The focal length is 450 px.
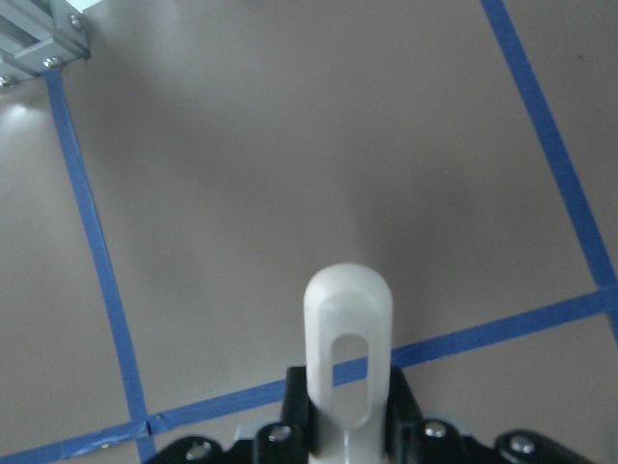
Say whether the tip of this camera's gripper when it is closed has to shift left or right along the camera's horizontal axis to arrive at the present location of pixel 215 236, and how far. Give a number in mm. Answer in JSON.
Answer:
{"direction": "left", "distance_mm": 63}

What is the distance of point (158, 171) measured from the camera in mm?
251

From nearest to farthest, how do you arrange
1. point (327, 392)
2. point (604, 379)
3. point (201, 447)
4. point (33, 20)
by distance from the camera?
point (201, 447) → point (327, 392) → point (604, 379) → point (33, 20)

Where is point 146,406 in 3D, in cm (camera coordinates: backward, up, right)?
(-24.1, -9.3, -8.8)

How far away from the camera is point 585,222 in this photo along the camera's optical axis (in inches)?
8.30

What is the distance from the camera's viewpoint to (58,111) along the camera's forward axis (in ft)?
0.87

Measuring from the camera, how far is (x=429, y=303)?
0.22 meters

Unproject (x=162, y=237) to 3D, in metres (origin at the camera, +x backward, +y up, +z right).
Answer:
(-0.247, -0.002, -0.081)

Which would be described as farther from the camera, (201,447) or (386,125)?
(386,125)

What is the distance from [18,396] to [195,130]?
0.18 m

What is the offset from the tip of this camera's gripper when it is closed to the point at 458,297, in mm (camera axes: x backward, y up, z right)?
(-57, 27, 60)

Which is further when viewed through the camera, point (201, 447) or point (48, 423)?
point (48, 423)

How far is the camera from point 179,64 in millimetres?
254

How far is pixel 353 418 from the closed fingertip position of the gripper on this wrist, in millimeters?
69

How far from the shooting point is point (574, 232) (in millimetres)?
211

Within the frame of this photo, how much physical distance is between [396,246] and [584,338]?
96 millimetres

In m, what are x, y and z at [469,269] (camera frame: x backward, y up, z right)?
(-0.218, -0.017, 0.078)

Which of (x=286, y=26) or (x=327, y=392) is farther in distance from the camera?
(x=286, y=26)

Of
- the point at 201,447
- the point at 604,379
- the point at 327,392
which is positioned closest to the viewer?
the point at 201,447

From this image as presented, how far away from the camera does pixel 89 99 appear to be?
26.2 centimetres

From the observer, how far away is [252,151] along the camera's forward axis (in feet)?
0.80

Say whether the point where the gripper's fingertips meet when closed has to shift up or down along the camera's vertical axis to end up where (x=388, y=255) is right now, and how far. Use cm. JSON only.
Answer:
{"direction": "up", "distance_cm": 4.7}

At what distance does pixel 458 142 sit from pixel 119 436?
236mm

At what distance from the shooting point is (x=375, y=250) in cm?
22.7

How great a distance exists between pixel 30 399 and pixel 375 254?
211 millimetres

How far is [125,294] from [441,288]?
6.68 inches

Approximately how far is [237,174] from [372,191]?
0.241ft
